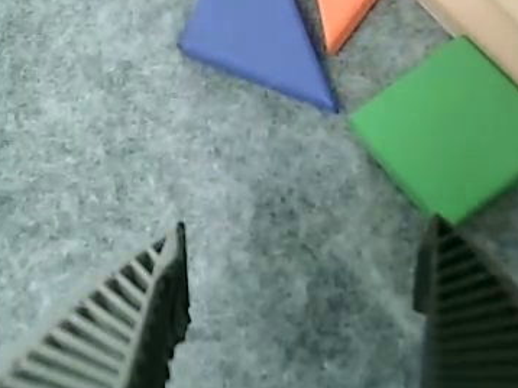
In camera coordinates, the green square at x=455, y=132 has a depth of 6.0 inches.
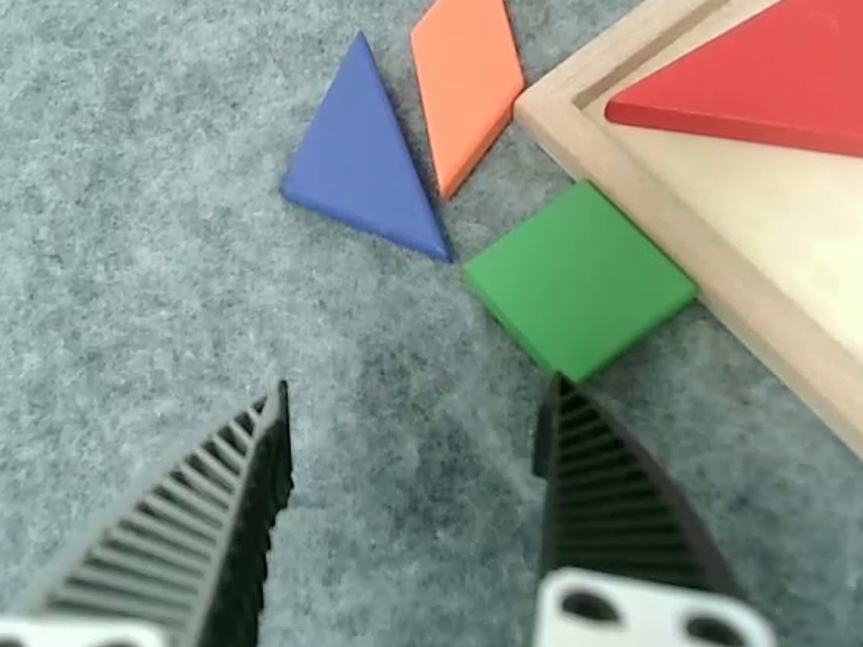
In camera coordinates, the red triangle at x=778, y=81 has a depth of 6.3 inches.
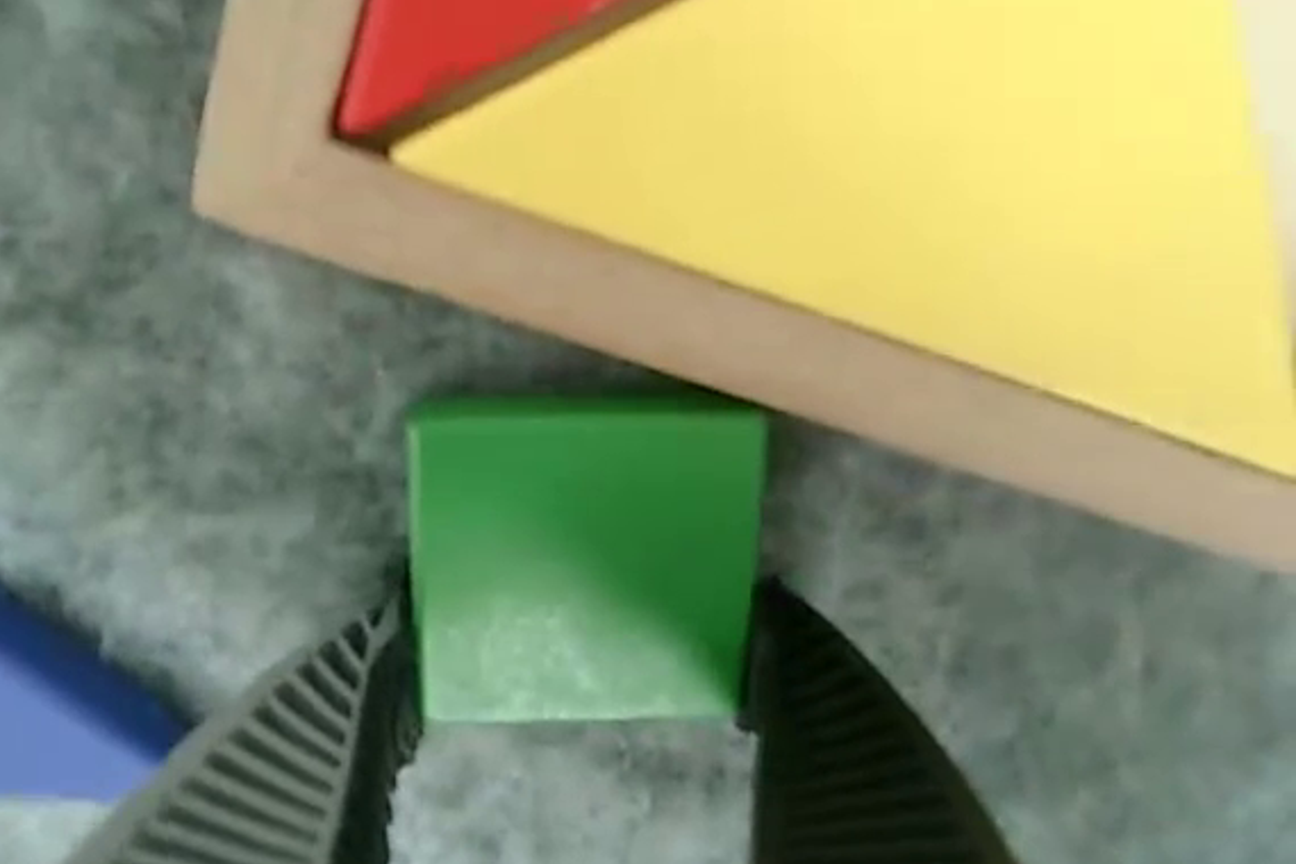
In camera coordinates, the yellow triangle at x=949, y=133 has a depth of 3.4 inches.
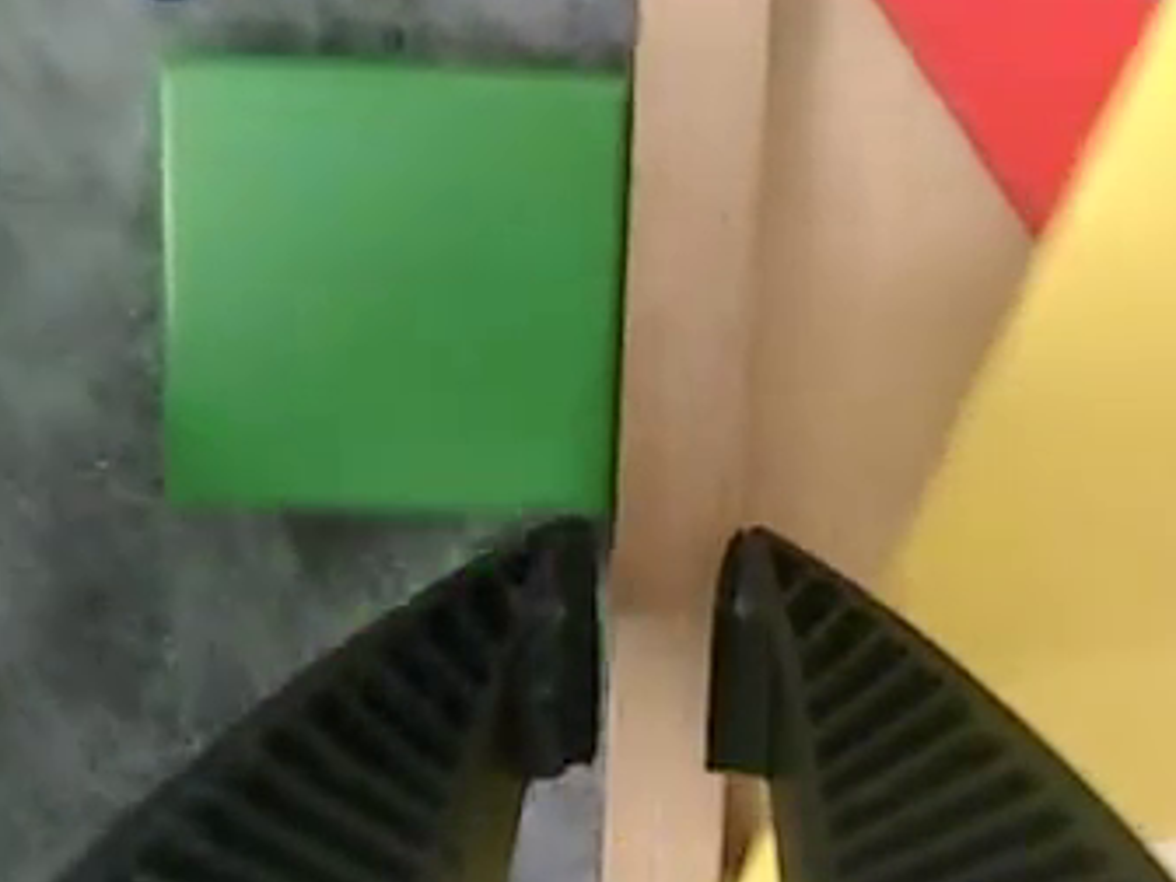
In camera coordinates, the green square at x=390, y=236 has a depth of 4.7 inches.
